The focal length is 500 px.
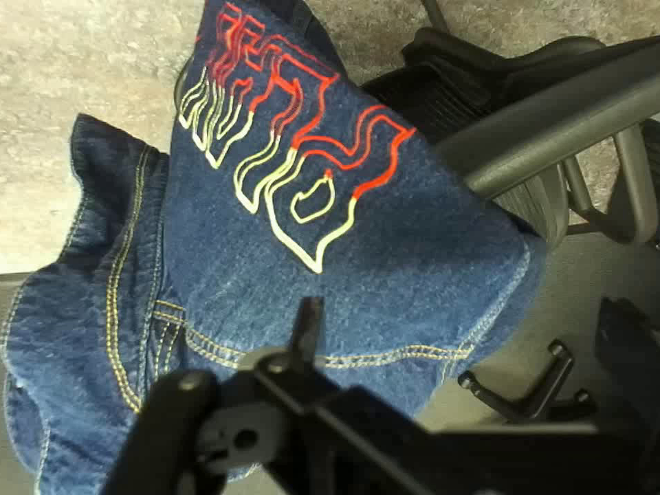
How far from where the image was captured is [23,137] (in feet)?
3.51

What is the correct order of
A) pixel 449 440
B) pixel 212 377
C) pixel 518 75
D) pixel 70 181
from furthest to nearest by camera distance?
pixel 70 181 → pixel 518 75 → pixel 212 377 → pixel 449 440

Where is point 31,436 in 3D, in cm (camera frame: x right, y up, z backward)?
(-19.1, -12.2, -33.7)

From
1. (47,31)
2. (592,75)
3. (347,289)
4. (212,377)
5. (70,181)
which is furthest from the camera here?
(70,181)

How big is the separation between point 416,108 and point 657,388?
2.043 feet

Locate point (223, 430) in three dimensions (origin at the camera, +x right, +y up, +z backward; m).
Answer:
(-0.023, -0.040, -0.111)

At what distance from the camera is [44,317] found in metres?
0.28

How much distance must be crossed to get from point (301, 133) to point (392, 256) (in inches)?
2.94

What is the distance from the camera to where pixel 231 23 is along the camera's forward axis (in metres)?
0.29

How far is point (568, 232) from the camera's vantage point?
1.52 metres

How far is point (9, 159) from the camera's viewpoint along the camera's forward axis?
108.7 centimetres

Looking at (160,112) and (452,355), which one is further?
(160,112)

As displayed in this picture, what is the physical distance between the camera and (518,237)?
8.73 inches

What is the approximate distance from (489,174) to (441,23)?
1008 millimetres

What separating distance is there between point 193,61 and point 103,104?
83.6cm

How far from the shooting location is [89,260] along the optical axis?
12.09 inches

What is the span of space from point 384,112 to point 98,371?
0.20m

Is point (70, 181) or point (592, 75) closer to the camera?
point (592, 75)

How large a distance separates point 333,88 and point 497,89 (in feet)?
1.20

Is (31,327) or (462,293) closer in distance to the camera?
(462,293)

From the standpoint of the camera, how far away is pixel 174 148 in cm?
33.5

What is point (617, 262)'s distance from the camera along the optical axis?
1606 mm

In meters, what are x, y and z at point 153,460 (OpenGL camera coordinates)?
(-0.030, -0.036, -0.088)
